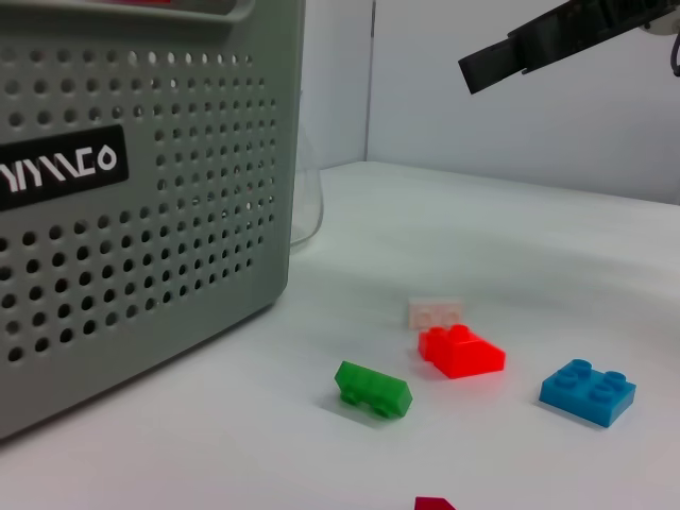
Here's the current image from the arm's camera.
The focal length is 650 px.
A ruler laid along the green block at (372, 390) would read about 3.4 cm.
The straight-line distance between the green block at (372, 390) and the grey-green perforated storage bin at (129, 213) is 12.4 cm.
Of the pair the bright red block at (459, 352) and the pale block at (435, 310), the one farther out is the pale block.
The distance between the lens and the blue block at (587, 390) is 29.1 cm.
